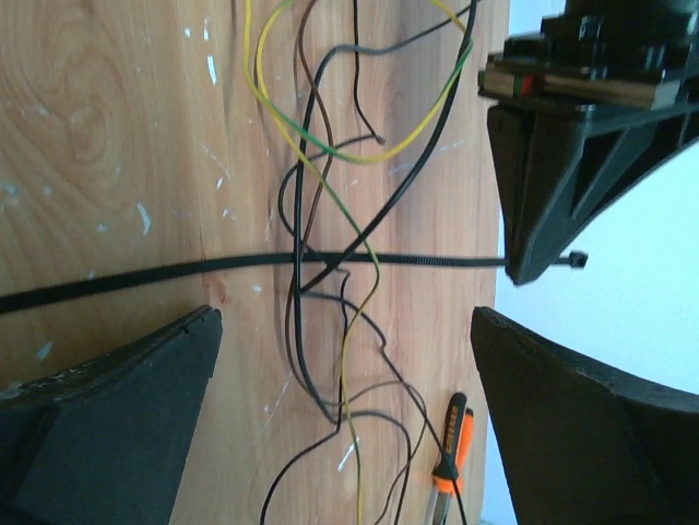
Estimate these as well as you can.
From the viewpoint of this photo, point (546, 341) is 108 mm away.
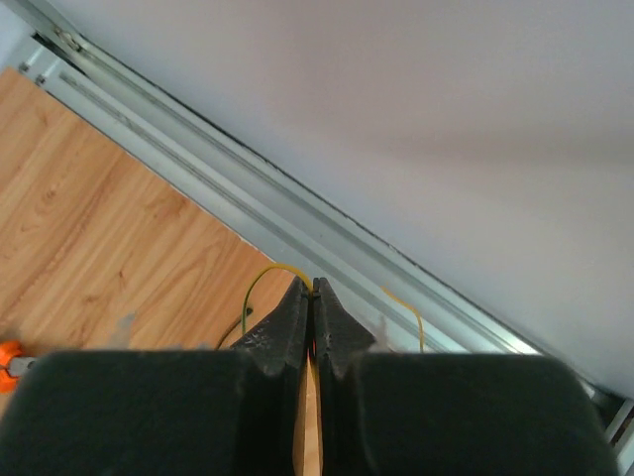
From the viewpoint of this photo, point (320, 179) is 365 mm away.
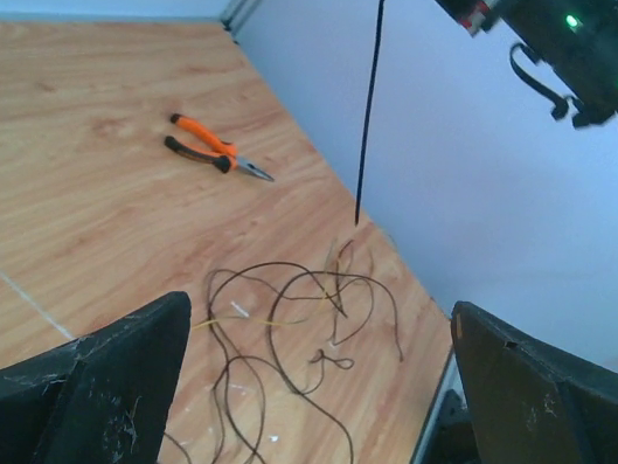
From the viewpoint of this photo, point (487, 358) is 113 mm away.
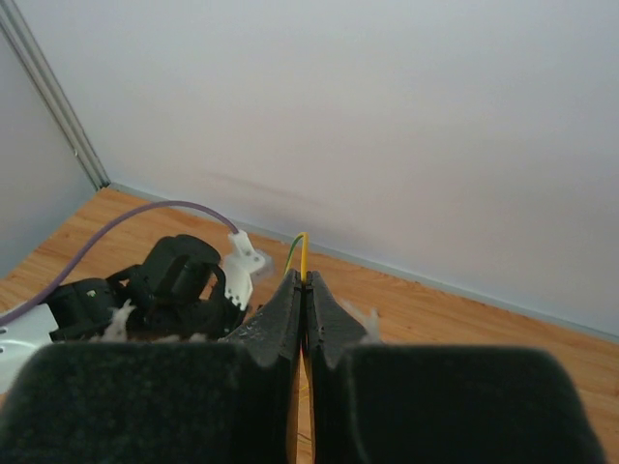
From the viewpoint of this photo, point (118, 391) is 31 mm away.
